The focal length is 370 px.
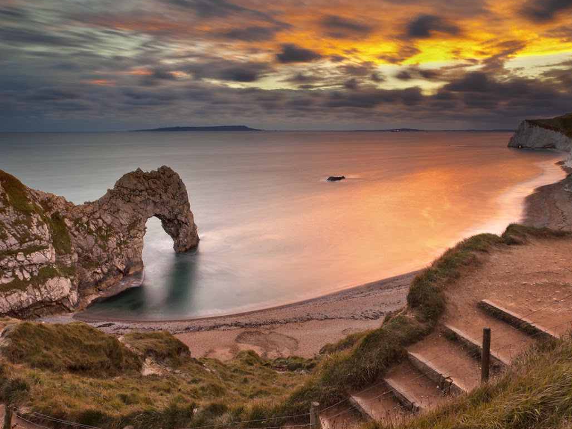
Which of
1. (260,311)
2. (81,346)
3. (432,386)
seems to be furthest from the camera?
(260,311)

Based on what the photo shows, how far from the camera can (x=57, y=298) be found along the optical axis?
101ft

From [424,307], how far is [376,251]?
37988 millimetres

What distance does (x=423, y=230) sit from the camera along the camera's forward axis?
5586 cm

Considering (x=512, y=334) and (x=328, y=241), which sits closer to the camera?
(x=512, y=334)

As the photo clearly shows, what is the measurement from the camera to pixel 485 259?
566 inches

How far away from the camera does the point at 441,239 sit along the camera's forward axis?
50.7 metres

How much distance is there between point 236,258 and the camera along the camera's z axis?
153ft

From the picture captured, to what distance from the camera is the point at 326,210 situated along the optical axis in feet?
236

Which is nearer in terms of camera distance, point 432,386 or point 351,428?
point 351,428

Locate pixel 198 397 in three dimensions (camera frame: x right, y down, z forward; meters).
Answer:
(-3.06, 6.45, 12.61)

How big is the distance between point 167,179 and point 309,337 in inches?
1157

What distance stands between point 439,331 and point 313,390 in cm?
388

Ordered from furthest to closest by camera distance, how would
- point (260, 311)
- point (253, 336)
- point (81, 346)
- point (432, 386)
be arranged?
point (260, 311) → point (253, 336) → point (81, 346) → point (432, 386)

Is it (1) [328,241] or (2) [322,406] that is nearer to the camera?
(2) [322,406]

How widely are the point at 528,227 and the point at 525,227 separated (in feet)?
2.13

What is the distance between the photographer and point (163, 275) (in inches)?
1630

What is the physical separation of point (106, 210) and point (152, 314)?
13.9 m

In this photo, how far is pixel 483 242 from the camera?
51.4 feet

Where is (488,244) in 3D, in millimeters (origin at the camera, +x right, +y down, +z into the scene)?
(8398, 1291, 15714)

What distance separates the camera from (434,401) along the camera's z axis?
297 inches

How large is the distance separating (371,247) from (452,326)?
4025 centimetres

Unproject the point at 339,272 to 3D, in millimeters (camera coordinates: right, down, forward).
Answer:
(5989, 6665, 41768)
